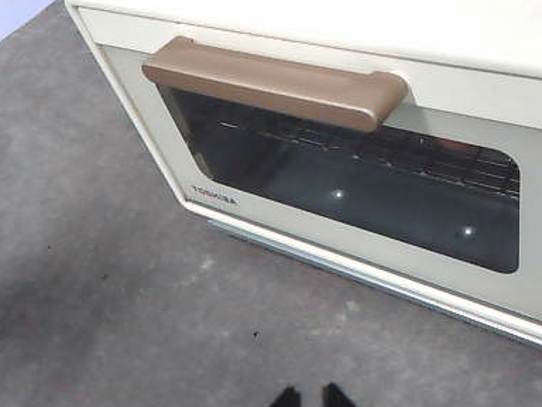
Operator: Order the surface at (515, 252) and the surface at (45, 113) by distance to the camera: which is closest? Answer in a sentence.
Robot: Of the surface at (515, 252) and the surface at (45, 113), the lower depth value goes to the surface at (515, 252).
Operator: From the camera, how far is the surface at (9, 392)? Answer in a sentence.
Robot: From where the picture was taken, the surface at (9, 392) is about 0.45m away.
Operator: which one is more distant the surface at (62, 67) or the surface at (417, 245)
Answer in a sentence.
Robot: Depth comparison of the surface at (62, 67) and the surface at (417, 245): the farther is the surface at (62, 67).
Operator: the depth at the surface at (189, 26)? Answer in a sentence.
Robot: From where the picture was taken, the surface at (189, 26) is about 0.32m away.
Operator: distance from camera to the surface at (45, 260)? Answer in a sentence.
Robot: The surface at (45, 260) lies at roughly 0.54m from the camera.
